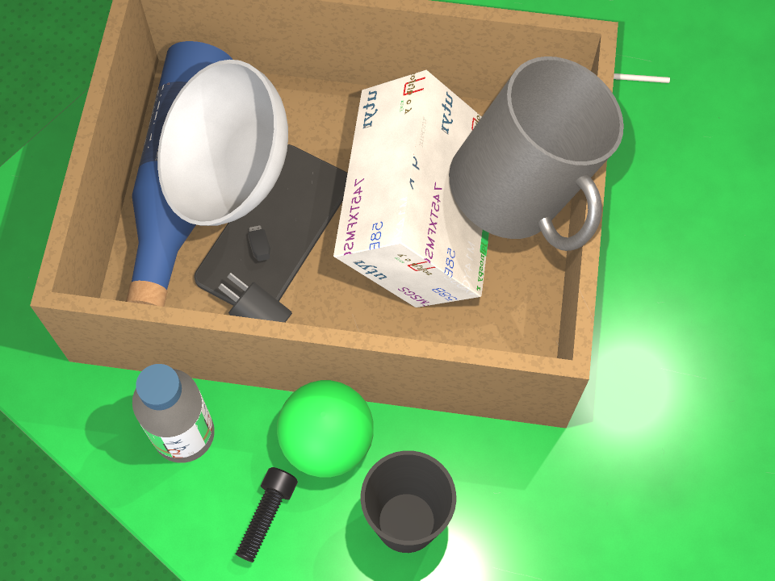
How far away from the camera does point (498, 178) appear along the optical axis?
899 millimetres

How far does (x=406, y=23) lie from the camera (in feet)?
3.29

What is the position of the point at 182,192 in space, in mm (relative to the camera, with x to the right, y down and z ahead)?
(-163, -78, 986)

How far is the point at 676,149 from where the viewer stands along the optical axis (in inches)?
42.34

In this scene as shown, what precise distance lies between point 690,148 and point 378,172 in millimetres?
299

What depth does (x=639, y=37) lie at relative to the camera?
3.674ft

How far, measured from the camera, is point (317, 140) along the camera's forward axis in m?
1.07

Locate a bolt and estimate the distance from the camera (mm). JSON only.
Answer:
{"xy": [266, 511], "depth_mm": 934}

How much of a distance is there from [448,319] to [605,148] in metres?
0.20

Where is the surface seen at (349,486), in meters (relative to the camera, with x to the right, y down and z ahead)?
(-0.029, 0.152, 0.961)

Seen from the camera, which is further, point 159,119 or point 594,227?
point 159,119

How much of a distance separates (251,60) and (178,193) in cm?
16.7

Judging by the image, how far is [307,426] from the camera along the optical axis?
2.973 feet

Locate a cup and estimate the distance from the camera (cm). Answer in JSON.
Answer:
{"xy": [408, 499], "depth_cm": 95.3}

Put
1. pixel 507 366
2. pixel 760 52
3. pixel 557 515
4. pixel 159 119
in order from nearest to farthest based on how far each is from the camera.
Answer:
pixel 507 366, pixel 557 515, pixel 159 119, pixel 760 52

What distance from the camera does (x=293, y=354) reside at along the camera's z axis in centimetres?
90.7

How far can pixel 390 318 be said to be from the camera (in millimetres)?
1011

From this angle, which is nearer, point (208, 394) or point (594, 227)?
point (594, 227)

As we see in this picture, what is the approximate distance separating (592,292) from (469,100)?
0.27 metres
